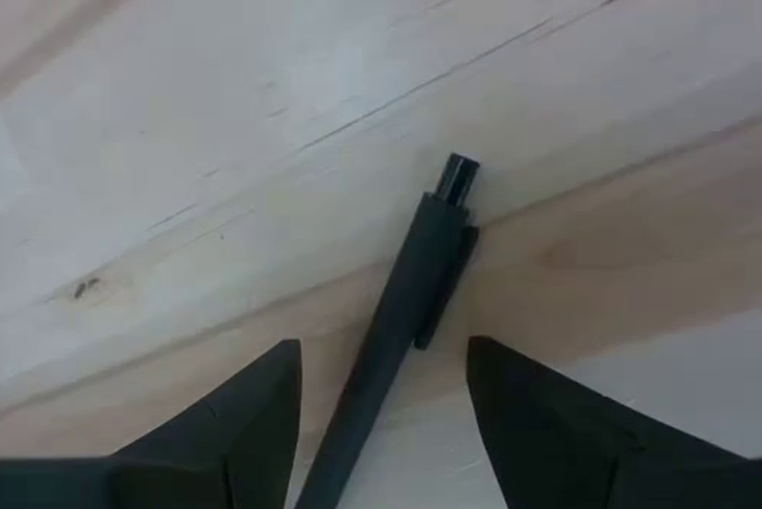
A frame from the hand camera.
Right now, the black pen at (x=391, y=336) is 6mm from the gripper tips.
